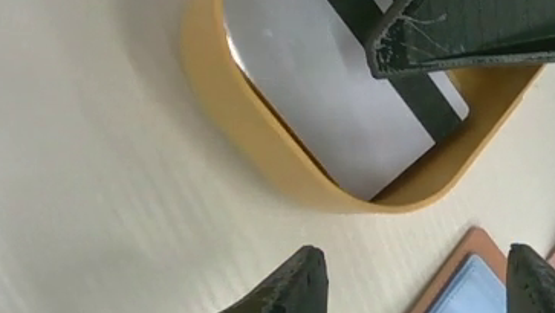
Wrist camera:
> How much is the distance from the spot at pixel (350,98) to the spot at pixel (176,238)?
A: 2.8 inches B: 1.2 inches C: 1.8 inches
A: 2.8 inches
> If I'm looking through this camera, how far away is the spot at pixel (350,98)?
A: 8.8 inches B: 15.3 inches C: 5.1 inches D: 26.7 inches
A: 8.8 inches
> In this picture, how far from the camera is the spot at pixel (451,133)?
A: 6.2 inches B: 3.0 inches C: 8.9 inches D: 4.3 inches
C: 8.9 inches
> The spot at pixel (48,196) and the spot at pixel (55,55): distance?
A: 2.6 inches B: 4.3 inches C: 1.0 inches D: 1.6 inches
D: 1.6 inches
